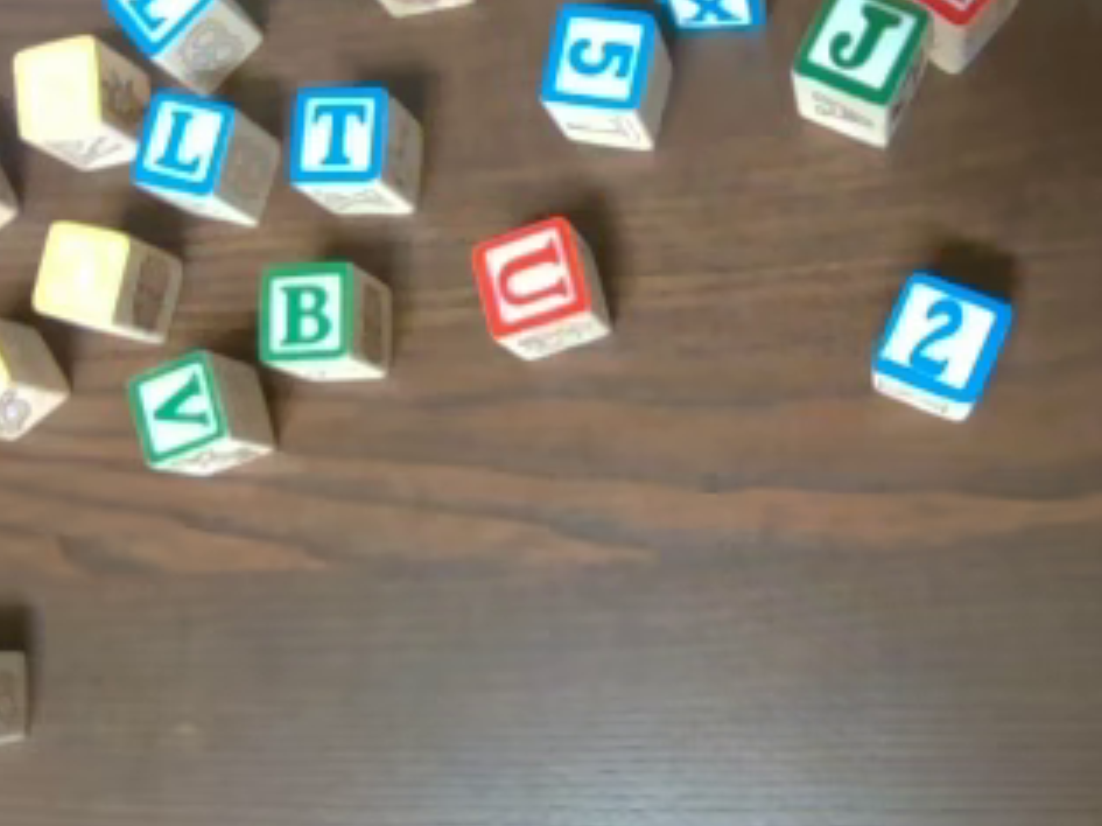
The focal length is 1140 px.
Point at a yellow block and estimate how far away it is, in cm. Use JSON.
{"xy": [89, 250], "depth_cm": 36.0}
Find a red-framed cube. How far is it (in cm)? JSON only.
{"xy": [533, 264], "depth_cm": 33.0}
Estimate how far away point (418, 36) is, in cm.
37.4
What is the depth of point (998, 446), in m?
0.332
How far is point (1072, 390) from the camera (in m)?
0.329
